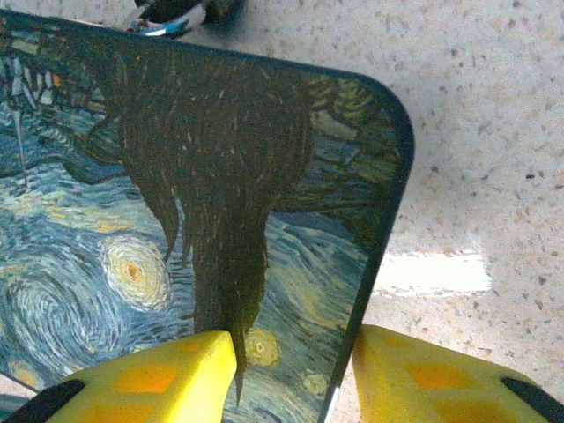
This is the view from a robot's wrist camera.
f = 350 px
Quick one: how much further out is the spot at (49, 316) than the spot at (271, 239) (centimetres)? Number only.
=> 2.6
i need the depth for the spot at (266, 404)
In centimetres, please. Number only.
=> 10.1
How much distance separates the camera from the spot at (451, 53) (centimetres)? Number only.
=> 11.7
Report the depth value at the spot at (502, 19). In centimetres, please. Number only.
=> 11.0
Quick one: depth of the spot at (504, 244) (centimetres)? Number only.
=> 12.9
